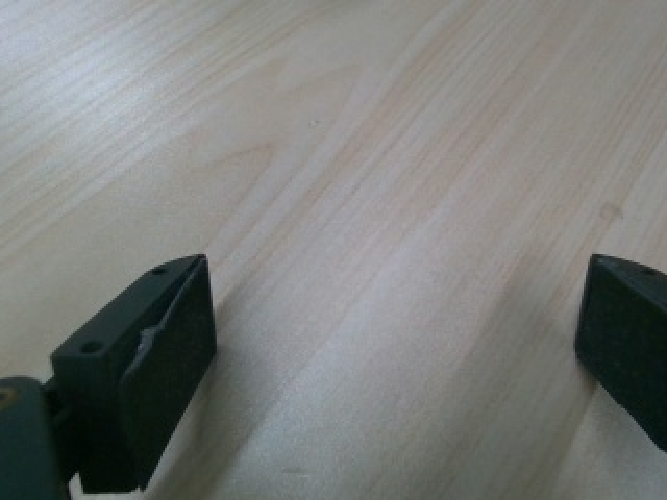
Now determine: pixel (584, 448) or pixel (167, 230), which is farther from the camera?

pixel (167, 230)

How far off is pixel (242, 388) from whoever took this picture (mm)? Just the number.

103

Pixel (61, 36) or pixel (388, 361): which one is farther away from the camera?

pixel (61, 36)

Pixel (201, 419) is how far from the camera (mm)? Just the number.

100

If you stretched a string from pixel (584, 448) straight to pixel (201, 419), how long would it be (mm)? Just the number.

83

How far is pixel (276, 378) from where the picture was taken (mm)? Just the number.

104

